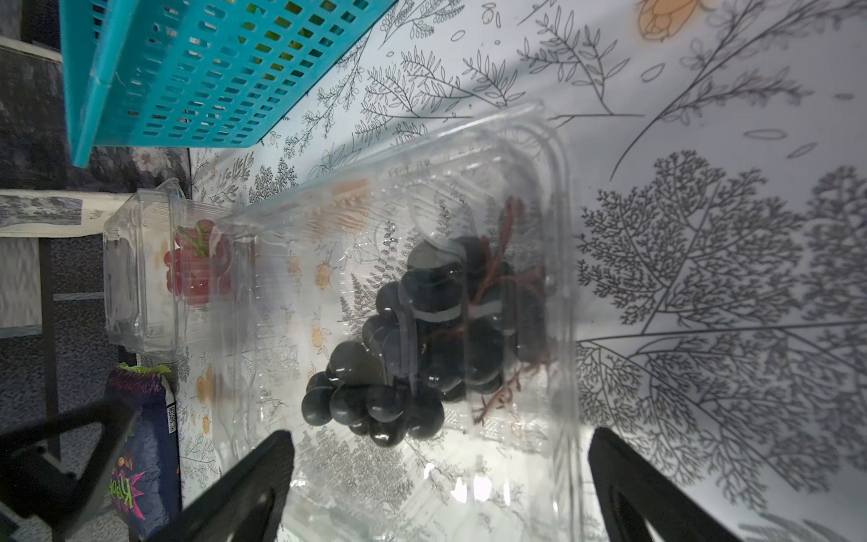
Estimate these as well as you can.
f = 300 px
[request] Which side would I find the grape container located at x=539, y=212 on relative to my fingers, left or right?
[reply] Right
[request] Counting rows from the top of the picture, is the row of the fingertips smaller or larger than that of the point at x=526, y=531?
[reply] Smaller
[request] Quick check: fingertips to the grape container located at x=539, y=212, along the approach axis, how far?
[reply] 0.067 m
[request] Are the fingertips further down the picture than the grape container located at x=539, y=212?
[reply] Yes
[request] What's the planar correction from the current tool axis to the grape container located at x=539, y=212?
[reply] Right: 0.043 m / up: 0.051 m
